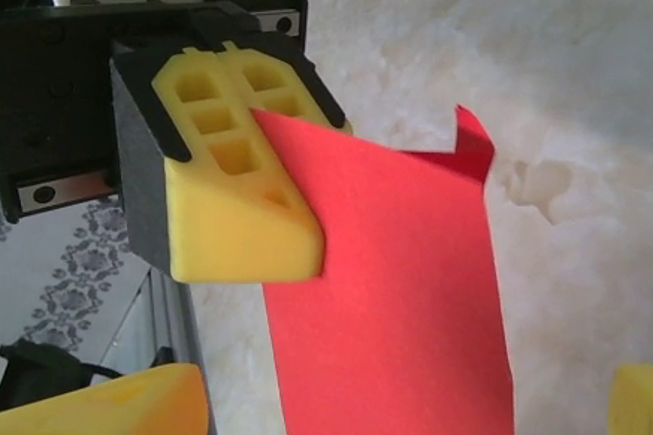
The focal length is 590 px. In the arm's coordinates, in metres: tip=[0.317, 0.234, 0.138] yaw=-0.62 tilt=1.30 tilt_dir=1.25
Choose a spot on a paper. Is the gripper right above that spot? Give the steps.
Paper: at (390, 329)
Where the gripper would land: (477, 415)
Gap right in the image ≈ -0.012 m
Gap up in the image ≈ 0.017 m
Image right, in the arm's axes = (cos(yaw), sin(yaw)) = (cos(-0.62), sin(-0.62)) = (0.814, -0.581)
Image up, in the arm's axes = (-sin(yaw), cos(yaw)) = (0.581, 0.814)
Move = gap right × image right + gap up × image up = -0.012 × (0.814, -0.581) + 0.017 × (0.581, 0.814) = (0.000, 0.021) m
New position = tip + move = (0.317, 0.234) + (0.000, 0.021) = (0.317, 0.255) m
Distance to move = √(0.000² + 0.021²) = 0.021 m
Lined up (within 0.02 m)? 0.021 ≥ 0.02, so no
